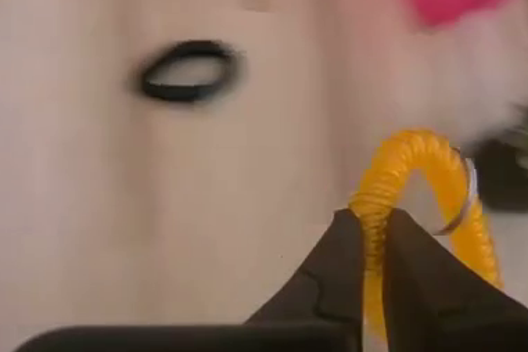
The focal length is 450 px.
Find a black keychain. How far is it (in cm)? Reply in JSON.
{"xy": [193, 49], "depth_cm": 25.9}
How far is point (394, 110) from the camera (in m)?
0.327
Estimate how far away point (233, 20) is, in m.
0.283
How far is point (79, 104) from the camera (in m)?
0.231
